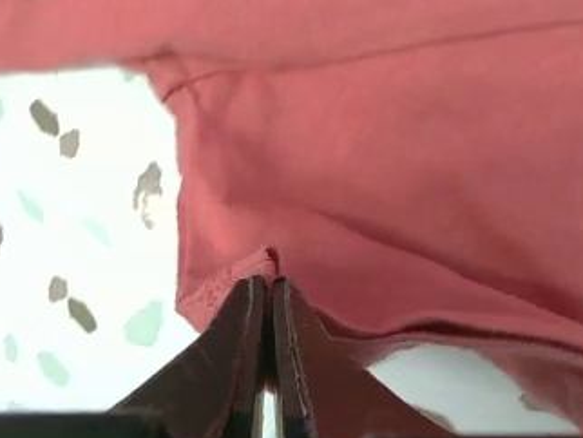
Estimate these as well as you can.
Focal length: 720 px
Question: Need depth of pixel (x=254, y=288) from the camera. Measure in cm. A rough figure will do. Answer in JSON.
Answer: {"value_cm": 14}

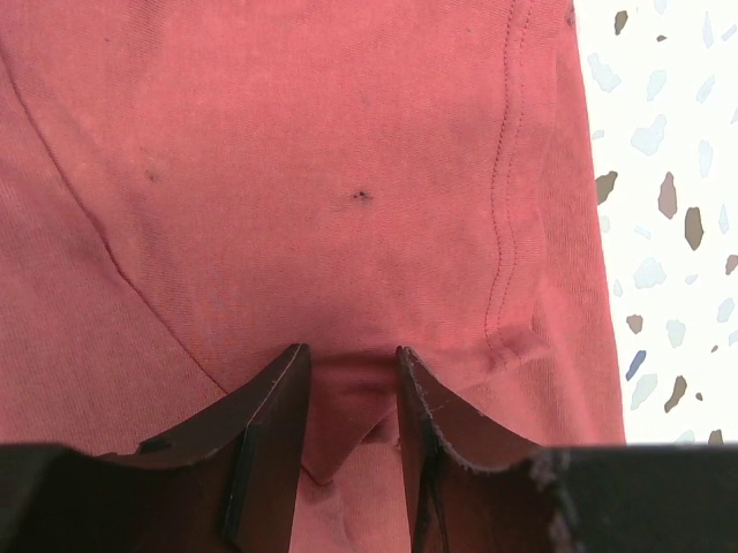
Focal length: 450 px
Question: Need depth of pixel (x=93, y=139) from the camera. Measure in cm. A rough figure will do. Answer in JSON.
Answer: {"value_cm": 12}

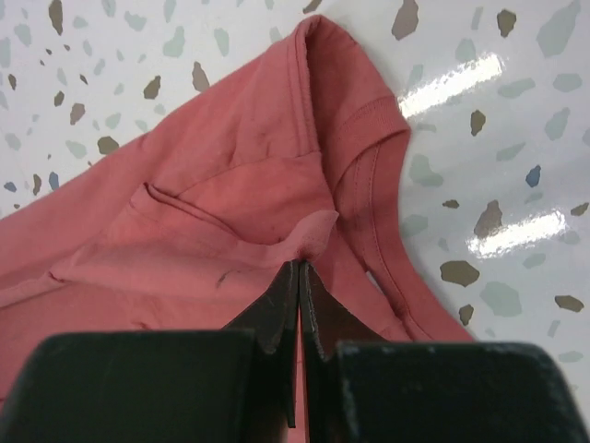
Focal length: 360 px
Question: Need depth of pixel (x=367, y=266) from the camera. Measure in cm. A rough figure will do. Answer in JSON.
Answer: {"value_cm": 23}

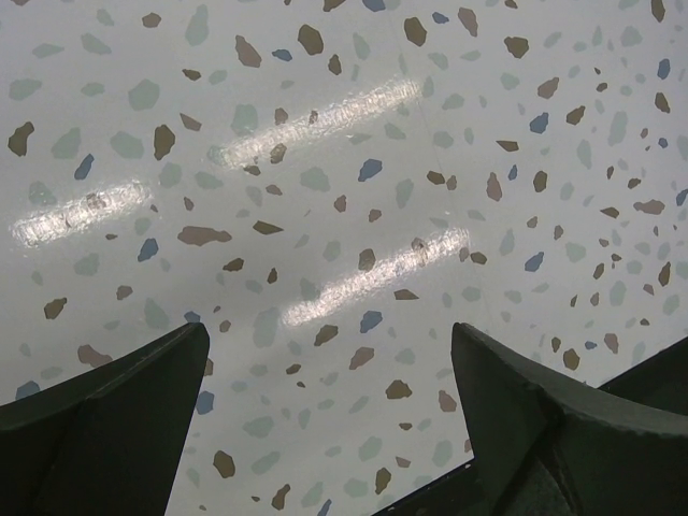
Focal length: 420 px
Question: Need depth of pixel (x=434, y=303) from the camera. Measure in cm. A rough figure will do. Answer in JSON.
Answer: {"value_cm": 30}

